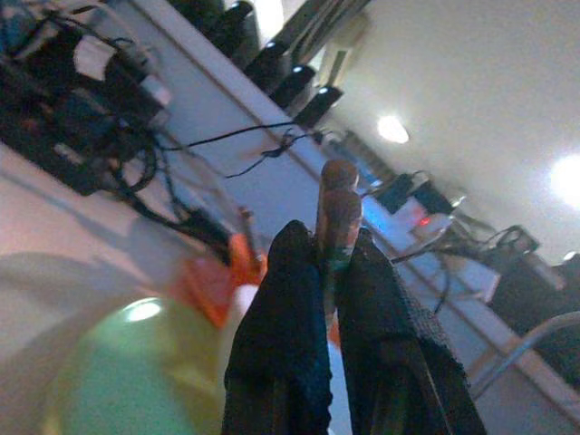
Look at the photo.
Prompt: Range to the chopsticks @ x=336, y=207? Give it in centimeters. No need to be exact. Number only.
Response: 7

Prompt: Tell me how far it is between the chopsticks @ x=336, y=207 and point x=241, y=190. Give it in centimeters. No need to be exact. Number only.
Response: 54

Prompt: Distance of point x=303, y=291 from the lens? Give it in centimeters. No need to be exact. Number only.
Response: 7

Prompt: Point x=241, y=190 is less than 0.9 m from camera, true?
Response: yep

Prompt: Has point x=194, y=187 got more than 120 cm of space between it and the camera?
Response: nope

